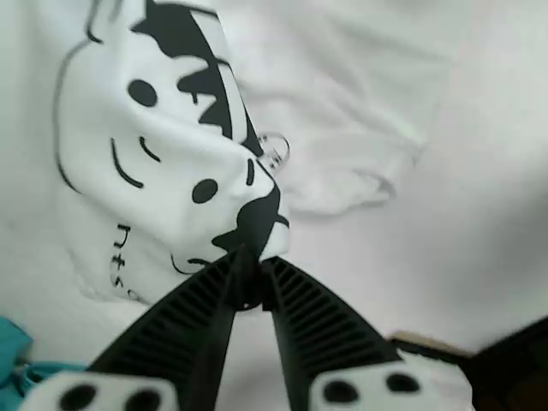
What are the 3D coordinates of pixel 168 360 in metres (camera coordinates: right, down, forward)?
(-0.023, 0.033, 0.084)

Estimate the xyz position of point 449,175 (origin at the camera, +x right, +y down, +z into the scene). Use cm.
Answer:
(10.1, -1.8, 22.5)

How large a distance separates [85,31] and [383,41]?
16.0cm

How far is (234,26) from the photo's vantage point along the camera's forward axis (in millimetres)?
205

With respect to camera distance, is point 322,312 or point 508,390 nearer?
point 322,312

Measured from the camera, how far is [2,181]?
0.236 m

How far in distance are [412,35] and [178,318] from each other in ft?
0.615

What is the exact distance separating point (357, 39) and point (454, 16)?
0.051 metres

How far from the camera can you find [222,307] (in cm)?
10.4

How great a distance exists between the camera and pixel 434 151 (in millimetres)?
222

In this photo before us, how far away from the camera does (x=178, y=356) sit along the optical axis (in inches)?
3.36

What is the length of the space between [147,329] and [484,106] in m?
0.207

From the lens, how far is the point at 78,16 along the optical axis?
208 millimetres

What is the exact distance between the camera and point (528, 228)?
0.233 meters

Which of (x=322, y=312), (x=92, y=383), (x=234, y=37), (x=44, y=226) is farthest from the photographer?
(x=44, y=226)

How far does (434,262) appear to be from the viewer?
242 millimetres

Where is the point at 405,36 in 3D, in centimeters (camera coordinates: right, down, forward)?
(6.9, -9.0, 20.6)

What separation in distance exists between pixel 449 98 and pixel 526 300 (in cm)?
14.1

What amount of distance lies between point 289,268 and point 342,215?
120 mm

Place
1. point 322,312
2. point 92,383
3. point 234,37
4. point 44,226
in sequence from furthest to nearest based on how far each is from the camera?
point 44,226 → point 234,37 → point 322,312 → point 92,383

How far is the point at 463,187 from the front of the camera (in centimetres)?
22.7

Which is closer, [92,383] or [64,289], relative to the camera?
[92,383]
